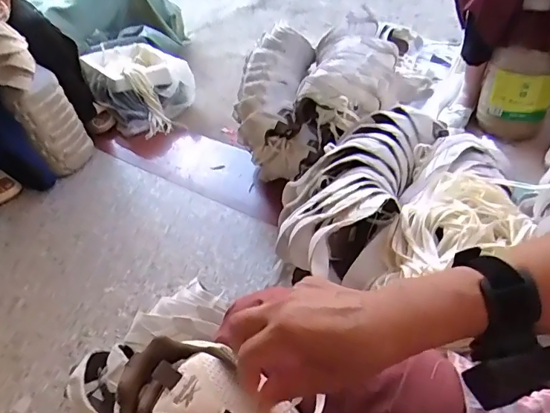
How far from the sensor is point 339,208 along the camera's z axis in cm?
73.3

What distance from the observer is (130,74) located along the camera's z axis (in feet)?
5.008

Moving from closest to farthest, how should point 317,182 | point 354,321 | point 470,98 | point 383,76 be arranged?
point 354,321 → point 317,182 → point 383,76 → point 470,98

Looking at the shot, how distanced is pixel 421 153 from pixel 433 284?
63.4 centimetres

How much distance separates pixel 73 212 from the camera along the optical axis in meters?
1.362

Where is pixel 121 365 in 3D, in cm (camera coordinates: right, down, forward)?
(-26.8, 27.7, 79.9)

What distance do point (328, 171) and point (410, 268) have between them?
26.1cm

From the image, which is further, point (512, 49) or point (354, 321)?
point (512, 49)

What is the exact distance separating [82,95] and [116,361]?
1.038 metres

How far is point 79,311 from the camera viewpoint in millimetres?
1022

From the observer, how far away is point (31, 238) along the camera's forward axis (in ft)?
4.278

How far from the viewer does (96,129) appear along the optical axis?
1.583 metres

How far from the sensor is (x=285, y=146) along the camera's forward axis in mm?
1118

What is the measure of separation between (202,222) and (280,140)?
0.307 metres

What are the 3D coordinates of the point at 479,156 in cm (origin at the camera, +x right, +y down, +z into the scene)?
(38.6, -9.5, 86.4)

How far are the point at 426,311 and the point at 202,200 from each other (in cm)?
102.1

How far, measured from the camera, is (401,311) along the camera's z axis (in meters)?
0.309

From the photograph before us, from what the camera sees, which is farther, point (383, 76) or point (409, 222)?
point (383, 76)

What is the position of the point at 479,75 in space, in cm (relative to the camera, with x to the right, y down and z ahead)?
(62.9, -40.4, 140.9)

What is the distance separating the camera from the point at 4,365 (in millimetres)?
955

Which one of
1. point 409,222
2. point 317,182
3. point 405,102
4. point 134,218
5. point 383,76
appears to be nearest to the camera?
point 409,222

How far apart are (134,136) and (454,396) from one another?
1.417 meters

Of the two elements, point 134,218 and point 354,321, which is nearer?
point 354,321
